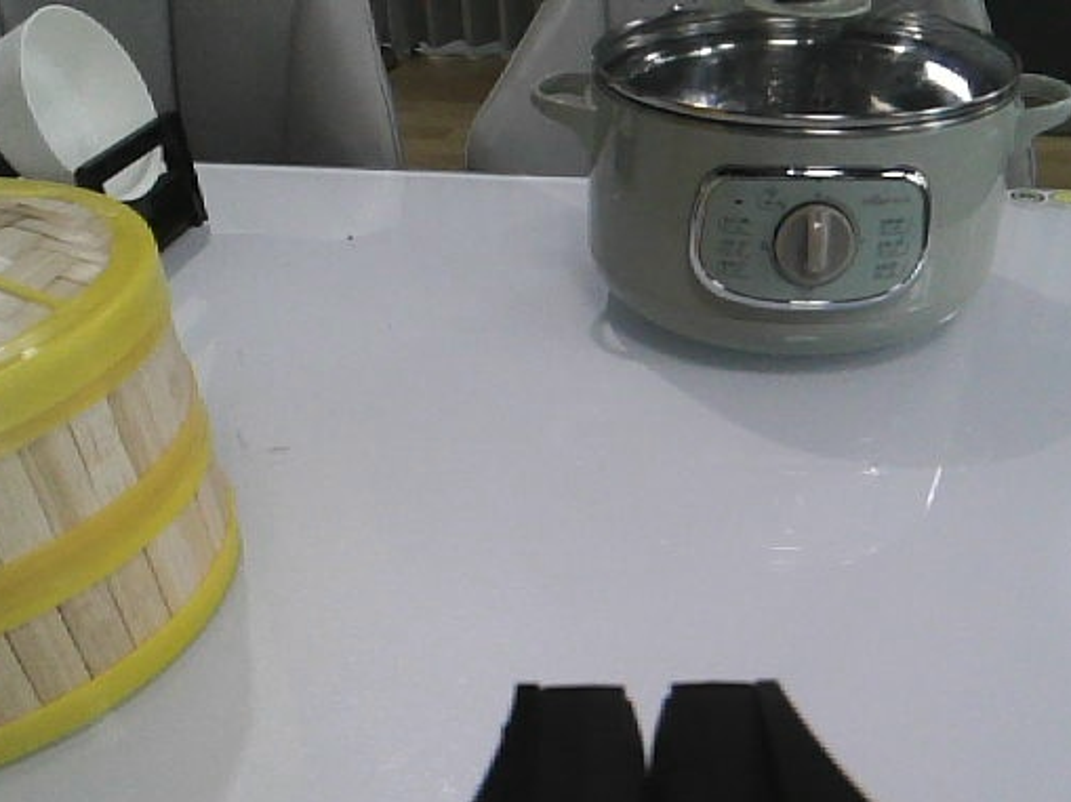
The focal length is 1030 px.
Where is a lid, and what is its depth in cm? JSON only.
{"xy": [754, 68], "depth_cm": 65.0}
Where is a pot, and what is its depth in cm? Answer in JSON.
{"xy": [796, 190], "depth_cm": 50.4}
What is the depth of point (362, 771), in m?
0.36
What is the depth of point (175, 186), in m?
0.72
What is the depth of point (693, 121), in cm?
51.1
